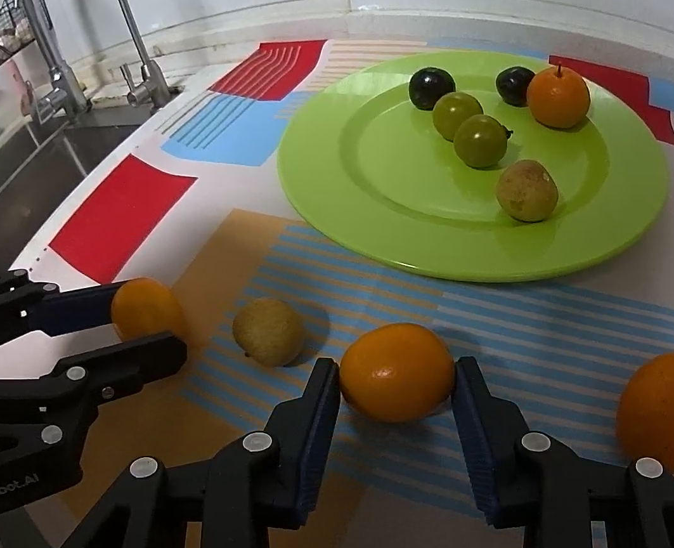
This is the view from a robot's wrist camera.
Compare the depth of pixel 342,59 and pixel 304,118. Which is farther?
pixel 342,59

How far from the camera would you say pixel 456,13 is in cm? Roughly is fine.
around 27 cm

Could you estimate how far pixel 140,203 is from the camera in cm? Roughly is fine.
around 24 cm

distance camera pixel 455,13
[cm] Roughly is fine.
around 27 cm

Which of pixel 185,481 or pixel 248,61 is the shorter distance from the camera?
pixel 185,481

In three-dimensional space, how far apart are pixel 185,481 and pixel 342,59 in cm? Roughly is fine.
around 34 cm

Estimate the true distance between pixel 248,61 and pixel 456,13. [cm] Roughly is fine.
around 20 cm

